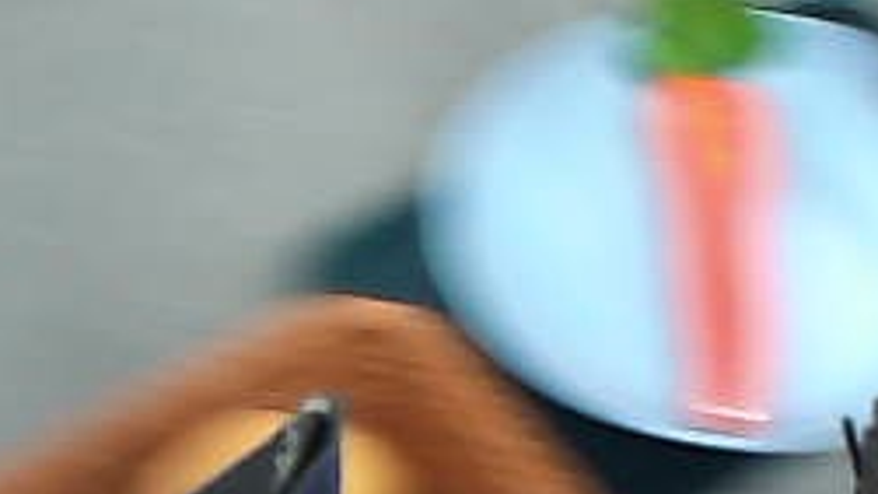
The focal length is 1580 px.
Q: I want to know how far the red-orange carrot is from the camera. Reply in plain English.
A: The red-orange carrot sits about 618 millimetres away.
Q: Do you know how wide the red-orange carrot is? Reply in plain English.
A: Around 40 millimetres, I'd say.
